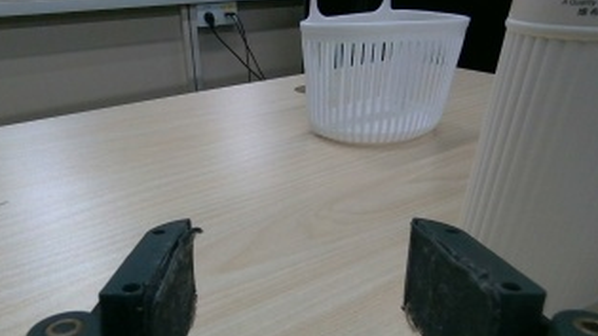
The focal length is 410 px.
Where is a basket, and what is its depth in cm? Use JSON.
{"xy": [380, 54], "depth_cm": 31.0}
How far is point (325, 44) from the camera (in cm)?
32.1
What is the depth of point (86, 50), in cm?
145.6
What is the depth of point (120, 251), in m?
0.228
